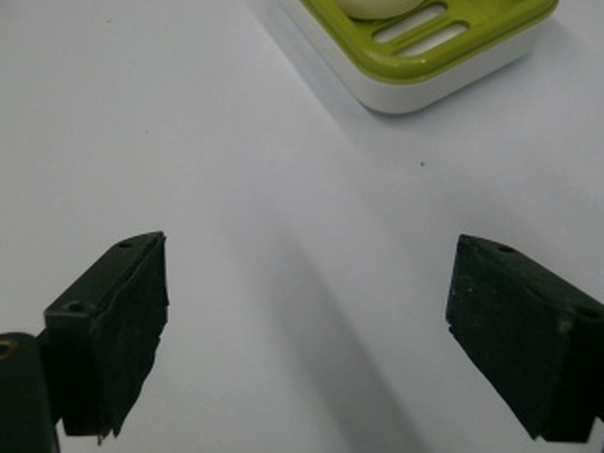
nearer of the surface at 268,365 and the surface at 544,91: surface at 268,365
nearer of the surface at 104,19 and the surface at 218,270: surface at 218,270
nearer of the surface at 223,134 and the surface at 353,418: surface at 353,418
